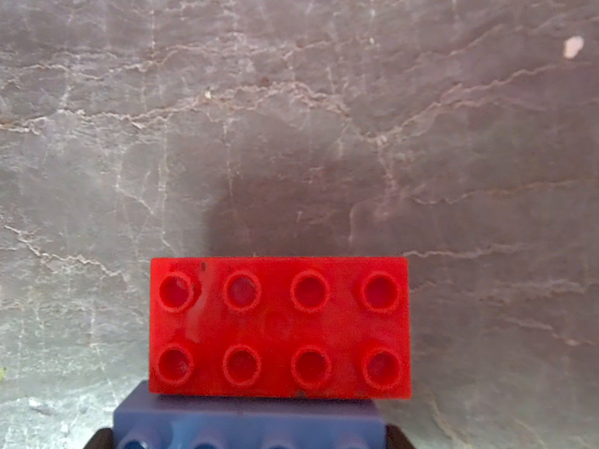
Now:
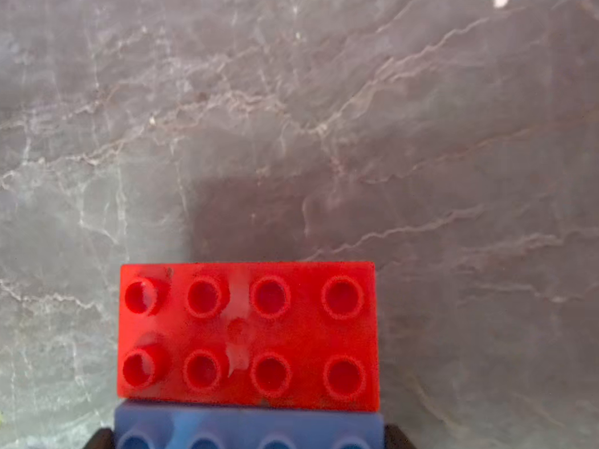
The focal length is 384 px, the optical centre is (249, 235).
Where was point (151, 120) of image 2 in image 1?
[207, 94]
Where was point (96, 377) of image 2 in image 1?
[113, 347]
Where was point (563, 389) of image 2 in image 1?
[562, 423]
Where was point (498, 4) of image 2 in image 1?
[568, 54]
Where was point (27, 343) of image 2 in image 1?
[41, 301]
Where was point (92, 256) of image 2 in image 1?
[124, 223]
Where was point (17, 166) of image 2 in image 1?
[52, 112]
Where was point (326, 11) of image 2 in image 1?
[403, 22]
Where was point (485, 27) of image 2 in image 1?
[552, 73]
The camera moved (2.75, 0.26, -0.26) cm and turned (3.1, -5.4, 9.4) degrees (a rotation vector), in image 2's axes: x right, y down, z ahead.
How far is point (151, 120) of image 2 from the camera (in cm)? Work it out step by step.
Same point in image 1: (207, 94)
Lens distortion: small, but non-square pixels can throw off triangulation
Estimated depth ≈ 14.2 cm
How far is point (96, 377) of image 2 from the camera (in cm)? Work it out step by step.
Same point in image 1: (113, 347)
Lens distortion: small, but non-square pixels can throw off triangulation
Estimated depth ≈ 13.8 cm
